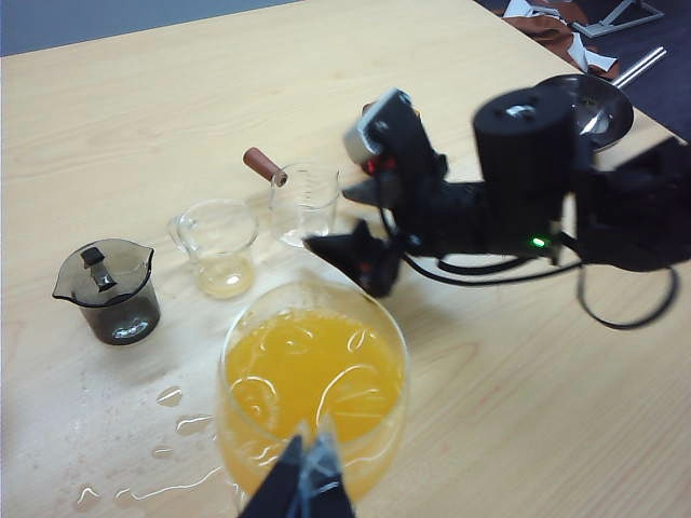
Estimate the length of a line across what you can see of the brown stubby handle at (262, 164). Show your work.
True size: about 4.6 cm
Edges: (246, 152), (285, 181)
Size in pixels = sqrt((285 - 246)^2 + (181 - 152)^2) = 49 px
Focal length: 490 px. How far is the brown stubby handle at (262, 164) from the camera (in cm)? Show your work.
Depth = focal length * true size / size in pixels = 490 * 4.6 / 49 = 46.0 cm
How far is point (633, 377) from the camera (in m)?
0.415
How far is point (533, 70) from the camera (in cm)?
71.8
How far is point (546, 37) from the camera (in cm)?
256.3
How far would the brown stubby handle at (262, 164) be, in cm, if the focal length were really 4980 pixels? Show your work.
Depth = focal length * true size / size in pixels = 4980 * 4.6 / 49 = 467.5 cm
